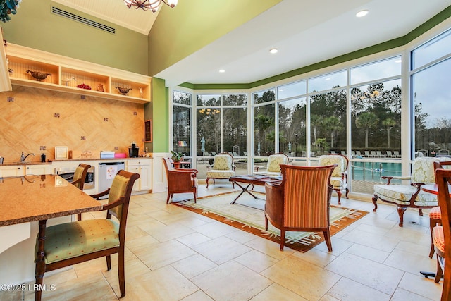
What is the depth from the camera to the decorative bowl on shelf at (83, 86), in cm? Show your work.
Edge pixels: (76, 86), (91, 88)
Physical size across the view ≈ 34.0 cm
Apparent size = √((91 − 76)² + (88 − 86)²) = 15 px
Focal length ≈ 220 px
Depth = focal length × physical size ÷ apparent size = 220 × 34.0 ÷ 15 = 498.7 cm
